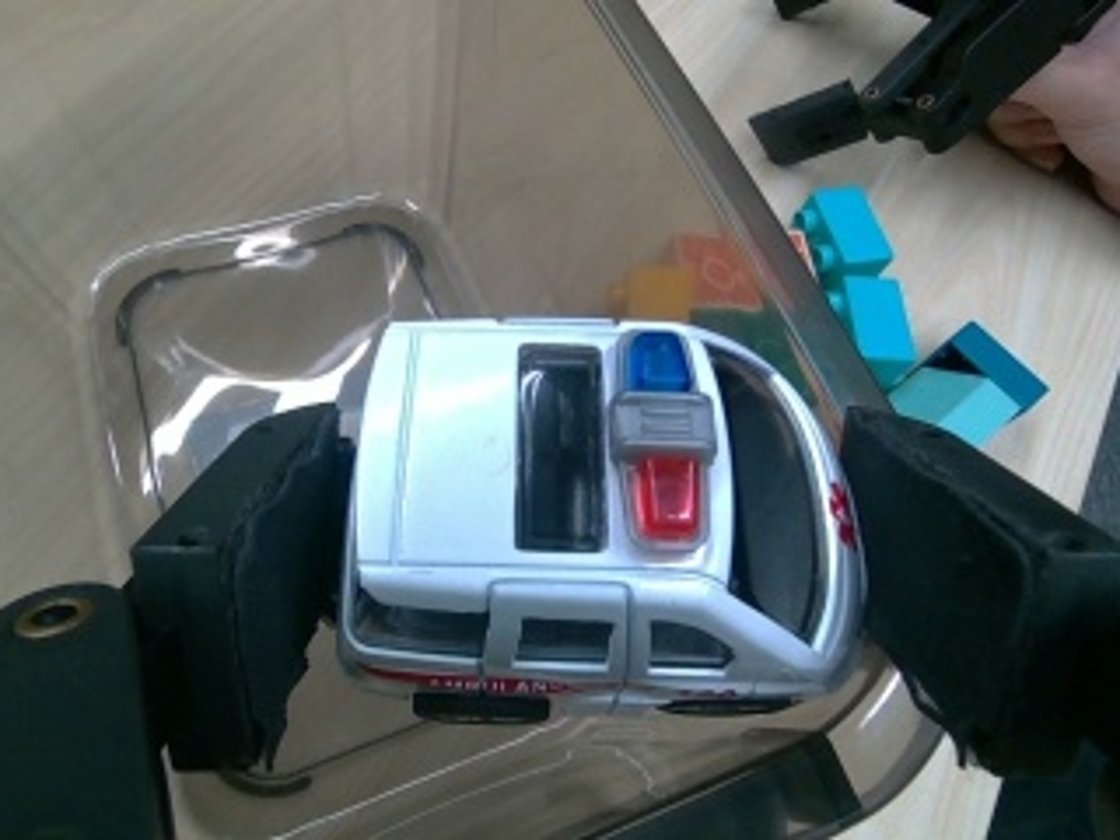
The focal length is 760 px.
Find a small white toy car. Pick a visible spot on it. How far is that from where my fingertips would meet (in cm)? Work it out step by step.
Where the fingertips would meet: pixel (590, 470), depth ≈ 11.4 cm
Small white toy car: pixel (642, 418), depth ≈ 8.0 cm
Forward = object depth − fingertip depth = 8.0 − 11.4 = -3.4 cm
Right of the fingertips ≈ 0.3 cm
Down from the fingertips ≈ -0.8 cm
Straight-line distance = √(forward² + right² + down²) = √((-3.4)² + 0.3² + (-0.8)²) = 3.5 cm
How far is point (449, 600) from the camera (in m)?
0.077
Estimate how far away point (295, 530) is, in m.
0.081
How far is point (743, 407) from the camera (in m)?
0.092
